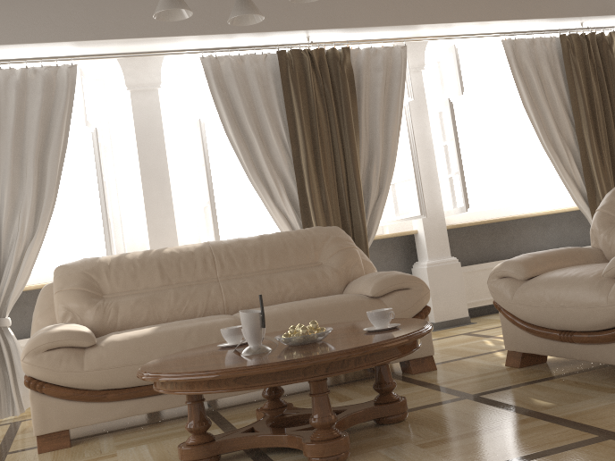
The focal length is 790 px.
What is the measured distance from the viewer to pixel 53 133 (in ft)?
17.2

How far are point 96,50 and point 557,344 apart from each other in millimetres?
3560

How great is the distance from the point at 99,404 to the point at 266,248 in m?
1.38

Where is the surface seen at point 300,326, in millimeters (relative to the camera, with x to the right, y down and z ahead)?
(-24, 360, 3009)

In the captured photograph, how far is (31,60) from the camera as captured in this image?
5149mm

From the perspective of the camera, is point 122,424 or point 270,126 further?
point 270,126

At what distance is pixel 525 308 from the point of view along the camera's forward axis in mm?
3804

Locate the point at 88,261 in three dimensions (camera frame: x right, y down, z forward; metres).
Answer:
(-1.25, 0.17, 4.63)

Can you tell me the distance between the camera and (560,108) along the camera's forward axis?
6.27 m

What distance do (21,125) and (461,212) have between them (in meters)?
3.30

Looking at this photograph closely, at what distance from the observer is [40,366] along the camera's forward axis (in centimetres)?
379

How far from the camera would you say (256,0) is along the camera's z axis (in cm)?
547

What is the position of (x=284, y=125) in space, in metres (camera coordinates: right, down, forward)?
(-0.16, -0.75, 5.64)

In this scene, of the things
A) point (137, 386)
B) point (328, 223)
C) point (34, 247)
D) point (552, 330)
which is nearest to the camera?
point (552, 330)

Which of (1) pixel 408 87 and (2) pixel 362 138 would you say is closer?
(2) pixel 362 138

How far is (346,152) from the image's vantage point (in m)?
5.69

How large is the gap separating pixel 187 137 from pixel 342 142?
1317mm

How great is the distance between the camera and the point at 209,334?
402cm

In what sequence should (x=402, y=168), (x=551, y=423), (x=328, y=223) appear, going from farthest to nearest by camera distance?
(x=402, y=168), (x=328, y=223), (x=551, y=423)

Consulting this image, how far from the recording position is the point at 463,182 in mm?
6177

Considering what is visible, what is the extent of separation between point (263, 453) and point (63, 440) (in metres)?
1.23

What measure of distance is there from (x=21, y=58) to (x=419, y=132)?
3.00m

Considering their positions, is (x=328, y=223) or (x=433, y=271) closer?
(x=328, y=223)
